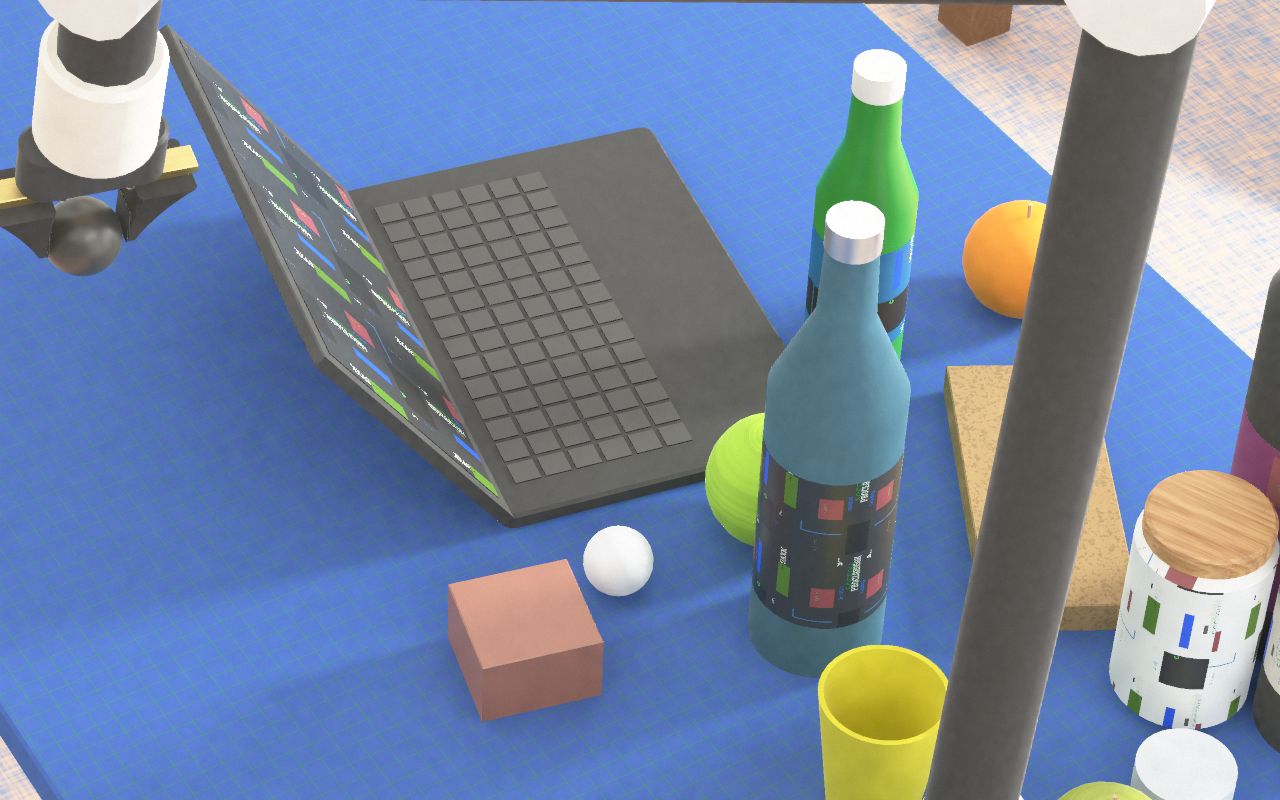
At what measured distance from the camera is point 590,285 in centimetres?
216.3

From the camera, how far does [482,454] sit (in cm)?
205.1

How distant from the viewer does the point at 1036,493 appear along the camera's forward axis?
1525 millimetres

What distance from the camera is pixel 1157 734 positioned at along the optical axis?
6.224ft

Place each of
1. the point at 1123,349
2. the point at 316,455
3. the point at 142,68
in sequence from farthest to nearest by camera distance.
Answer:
the point at 316,455 > the point at 142,68 > the point at 1123,349

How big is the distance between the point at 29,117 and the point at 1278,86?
6.343ft

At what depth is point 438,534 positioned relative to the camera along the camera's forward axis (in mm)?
2019

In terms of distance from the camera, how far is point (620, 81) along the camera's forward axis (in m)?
2.33

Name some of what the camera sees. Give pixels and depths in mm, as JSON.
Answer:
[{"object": "laptop", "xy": [508, 306], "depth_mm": 2146}, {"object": "bottle", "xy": [830, 464], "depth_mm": 1835}]

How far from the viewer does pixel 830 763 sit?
72.16 inches

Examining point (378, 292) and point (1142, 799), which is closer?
point (1142, 799)

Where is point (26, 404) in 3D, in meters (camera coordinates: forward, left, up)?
(2.087, 0.366, -0.003)

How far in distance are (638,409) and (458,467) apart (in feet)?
0.49

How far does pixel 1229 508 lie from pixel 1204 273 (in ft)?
5.89

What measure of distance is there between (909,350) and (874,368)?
0.34 metres

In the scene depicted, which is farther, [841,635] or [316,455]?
[316,455]

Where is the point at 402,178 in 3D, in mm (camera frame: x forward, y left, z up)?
(2253, 153, 143)

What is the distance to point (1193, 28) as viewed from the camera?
1.32 meters
